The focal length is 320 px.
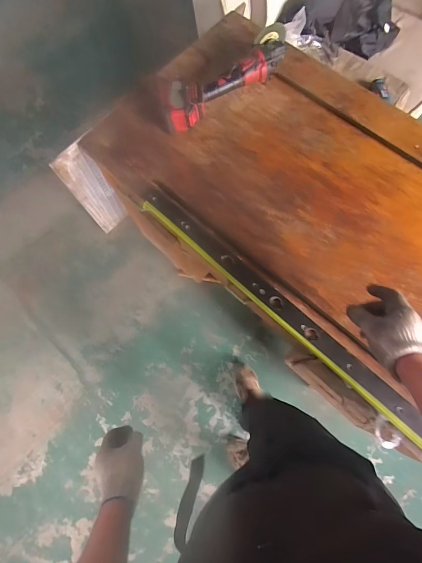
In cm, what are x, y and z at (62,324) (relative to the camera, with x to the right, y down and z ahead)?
(-73.5, 21.4, 158.2)

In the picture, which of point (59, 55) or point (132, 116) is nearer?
point (132, 116)

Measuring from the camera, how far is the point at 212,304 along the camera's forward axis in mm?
1522

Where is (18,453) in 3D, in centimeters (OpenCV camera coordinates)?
(-83.4, 74.3, 138.7)

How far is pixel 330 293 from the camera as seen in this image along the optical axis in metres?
0.715

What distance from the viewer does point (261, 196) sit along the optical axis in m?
0.801

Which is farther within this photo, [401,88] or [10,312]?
[10,312]

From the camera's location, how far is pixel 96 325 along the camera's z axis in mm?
1563

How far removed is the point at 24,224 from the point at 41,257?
193 millimetres

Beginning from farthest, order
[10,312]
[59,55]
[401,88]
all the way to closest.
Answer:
1. [59,55]
2. [10,312]
3. [401,88]

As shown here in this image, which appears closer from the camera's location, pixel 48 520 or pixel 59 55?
pixel 48 520

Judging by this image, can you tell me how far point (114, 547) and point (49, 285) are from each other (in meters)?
1.407

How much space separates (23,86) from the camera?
197.6 centimetres

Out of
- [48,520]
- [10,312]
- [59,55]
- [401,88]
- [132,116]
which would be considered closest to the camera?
[132,116]

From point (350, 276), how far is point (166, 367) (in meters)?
0.982

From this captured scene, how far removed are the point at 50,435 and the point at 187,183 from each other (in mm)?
1276

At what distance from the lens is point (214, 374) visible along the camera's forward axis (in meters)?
1.434

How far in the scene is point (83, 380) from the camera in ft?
4.765

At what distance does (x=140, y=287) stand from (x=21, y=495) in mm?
1016

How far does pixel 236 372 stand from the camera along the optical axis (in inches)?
53.69

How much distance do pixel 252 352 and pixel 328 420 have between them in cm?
42.1

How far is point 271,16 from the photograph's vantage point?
1.197 m

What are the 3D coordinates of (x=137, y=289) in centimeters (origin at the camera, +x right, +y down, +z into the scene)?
(-36.5, 3.8, 159.1)
